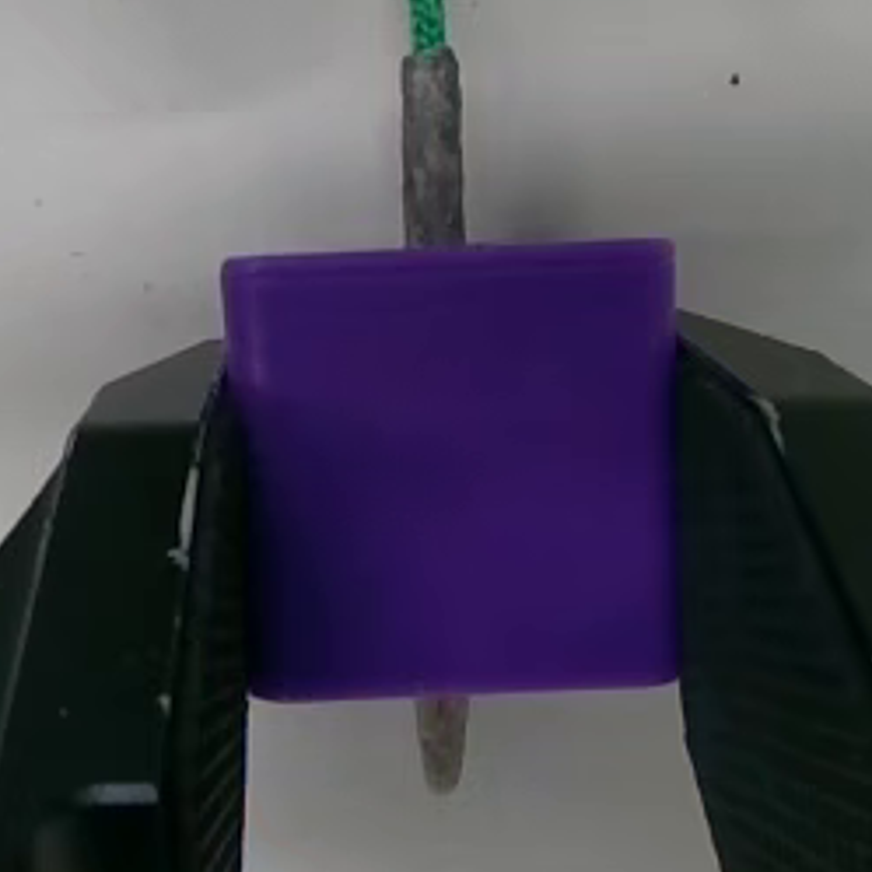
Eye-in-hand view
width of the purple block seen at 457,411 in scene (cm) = 2.6
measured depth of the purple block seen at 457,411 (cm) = 8.6
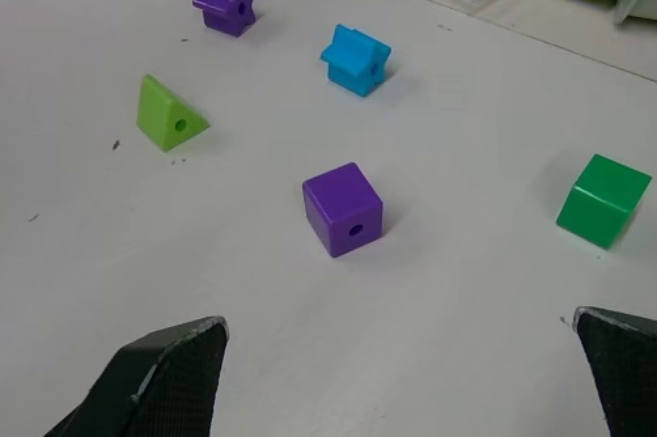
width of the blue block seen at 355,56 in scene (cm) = 3.8
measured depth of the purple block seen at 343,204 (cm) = 23.0
